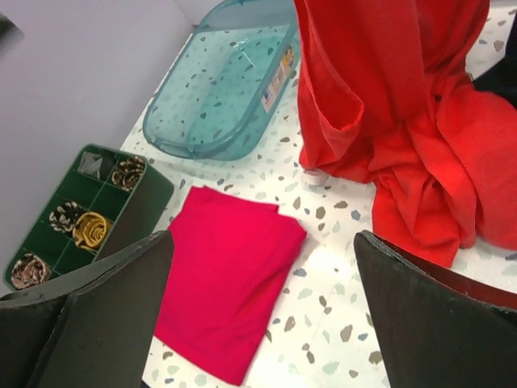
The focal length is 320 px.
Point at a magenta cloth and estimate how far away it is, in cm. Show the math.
Position in the image: (237, 248)
Edges: (184, 356), (250, 202)
Size in pixels = √((250 - 184)² + (356 - 202)²) = 168 px
Physical size ≈ 24.2 cm
Distance = focal length × physical size / size in pixels = 320 × 24.2 / 168 = 46.1 cm
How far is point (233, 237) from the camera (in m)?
0.48
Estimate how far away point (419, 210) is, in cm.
35.1
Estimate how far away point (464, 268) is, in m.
0.35
